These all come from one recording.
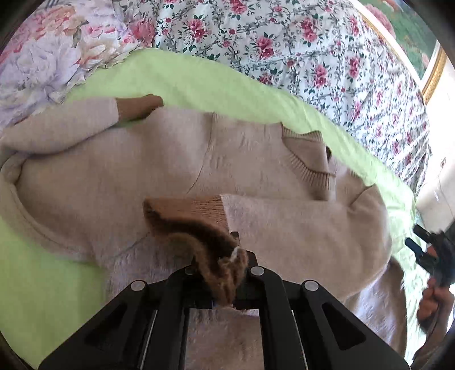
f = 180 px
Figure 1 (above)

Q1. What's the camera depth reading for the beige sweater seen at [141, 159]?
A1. Around 15.6 cm.

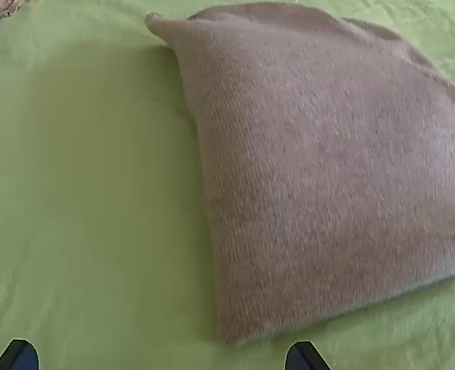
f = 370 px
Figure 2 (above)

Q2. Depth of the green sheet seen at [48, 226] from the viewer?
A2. Around 20.9 cm.

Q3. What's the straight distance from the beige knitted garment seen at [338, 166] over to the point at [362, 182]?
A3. Around 1.5 cm.

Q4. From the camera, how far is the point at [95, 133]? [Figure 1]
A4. Around 14.1 cm.

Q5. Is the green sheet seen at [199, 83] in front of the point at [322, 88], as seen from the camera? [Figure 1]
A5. Yes.

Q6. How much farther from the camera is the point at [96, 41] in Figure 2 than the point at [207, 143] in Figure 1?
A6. 20.4 cm.

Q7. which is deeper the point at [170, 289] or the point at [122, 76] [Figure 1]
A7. The point at [122, 76].

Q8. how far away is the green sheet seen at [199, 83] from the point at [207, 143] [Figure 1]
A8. Around 14.7 cm.

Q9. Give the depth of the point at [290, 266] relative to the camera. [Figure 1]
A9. Around 14.5 cm.

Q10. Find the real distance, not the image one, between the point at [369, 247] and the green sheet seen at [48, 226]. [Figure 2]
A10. Around 18.3 cm.

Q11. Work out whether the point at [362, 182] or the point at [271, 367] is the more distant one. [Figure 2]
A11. The point at [362, 182].

